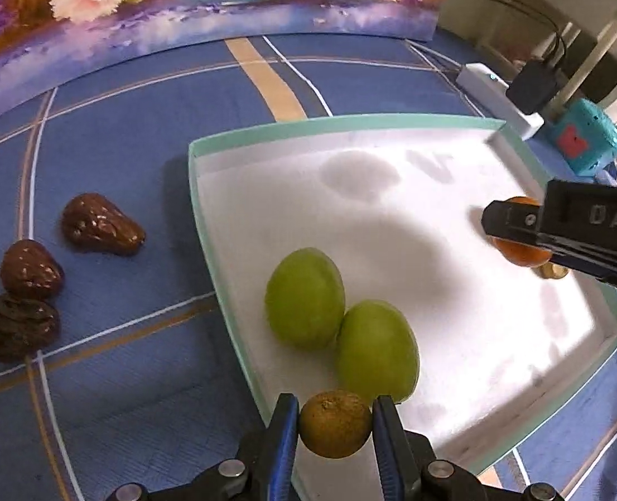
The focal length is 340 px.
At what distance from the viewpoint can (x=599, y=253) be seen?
0.247 ft

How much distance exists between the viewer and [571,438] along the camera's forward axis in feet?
0.54

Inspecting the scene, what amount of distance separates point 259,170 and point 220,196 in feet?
0.11

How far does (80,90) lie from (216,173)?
0.684 feet

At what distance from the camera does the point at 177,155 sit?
0.22 meters

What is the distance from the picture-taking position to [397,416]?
9.0 centimetres

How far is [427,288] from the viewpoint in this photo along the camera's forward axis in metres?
0.20

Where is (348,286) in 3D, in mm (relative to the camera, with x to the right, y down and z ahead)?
(23, 21, 194)

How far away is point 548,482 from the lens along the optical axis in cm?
14.6

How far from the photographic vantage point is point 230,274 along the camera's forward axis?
0.19 m

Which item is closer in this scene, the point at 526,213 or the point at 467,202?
the point at 526,213

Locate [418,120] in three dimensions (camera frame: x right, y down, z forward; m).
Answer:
(0.087, -0.109, 0.255)

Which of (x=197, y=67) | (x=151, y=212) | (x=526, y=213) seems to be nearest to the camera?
(x=526, y=213)

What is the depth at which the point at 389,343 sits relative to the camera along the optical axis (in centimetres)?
14.3

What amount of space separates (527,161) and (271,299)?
28.2cm

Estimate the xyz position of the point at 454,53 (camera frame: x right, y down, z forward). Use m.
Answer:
(0.217, -0.322, 0.439)

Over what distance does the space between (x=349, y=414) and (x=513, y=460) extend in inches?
5.73

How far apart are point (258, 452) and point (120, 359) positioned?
116 millimetres

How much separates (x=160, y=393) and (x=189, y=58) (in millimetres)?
315

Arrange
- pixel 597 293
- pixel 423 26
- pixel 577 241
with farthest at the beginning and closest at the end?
pixel 423 26
pixel 597 293
pixel 577 241

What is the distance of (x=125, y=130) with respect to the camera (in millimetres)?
233

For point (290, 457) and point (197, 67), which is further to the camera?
point (197, 67)
